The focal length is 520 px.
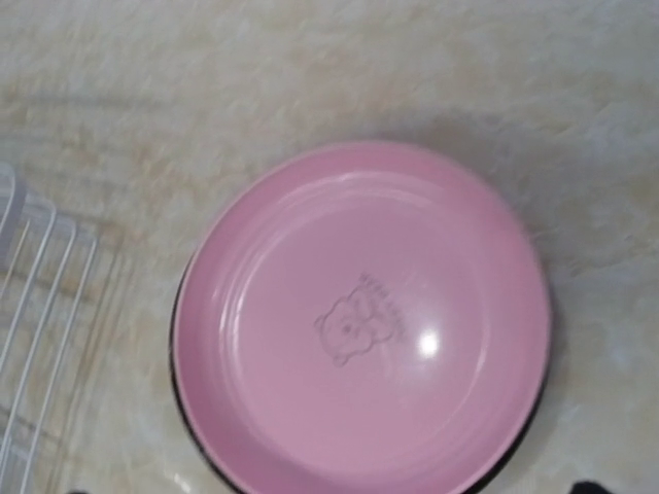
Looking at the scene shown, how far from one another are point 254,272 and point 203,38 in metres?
0.24

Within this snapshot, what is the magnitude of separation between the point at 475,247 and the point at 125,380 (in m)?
0.26

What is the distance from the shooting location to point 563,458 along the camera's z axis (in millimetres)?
259

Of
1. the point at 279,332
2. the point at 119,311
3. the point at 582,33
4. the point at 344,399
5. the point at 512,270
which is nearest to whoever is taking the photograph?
the point at 512,270

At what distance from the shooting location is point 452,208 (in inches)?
10.49

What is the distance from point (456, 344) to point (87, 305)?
28.0 cm

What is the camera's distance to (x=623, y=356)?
264 mm

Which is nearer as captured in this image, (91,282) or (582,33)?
(582,33)

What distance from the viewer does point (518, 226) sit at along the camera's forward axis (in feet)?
0.79

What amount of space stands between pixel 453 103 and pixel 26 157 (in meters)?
0.39

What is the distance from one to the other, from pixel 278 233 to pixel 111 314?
0.523 feet

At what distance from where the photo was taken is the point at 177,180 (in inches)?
15.33

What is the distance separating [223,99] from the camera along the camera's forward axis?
39.9 cm

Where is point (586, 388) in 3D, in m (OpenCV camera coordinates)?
(0.144, 0.078, 0.266)

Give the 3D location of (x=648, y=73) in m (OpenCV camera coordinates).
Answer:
(0.213, -0.114, 0.304)

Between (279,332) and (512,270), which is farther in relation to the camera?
(279,332)

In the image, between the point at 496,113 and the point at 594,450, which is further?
the point at 496,113

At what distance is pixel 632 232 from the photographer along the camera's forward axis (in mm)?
281

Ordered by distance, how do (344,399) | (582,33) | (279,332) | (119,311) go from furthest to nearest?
(119,311) → (582,33) → (279,332) → (344,399)

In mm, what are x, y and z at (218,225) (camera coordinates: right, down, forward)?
(-62, -12, 303)

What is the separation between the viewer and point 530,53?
0.33 metres

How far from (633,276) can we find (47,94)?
522 millimetres

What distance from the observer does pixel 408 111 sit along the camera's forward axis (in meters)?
0.35
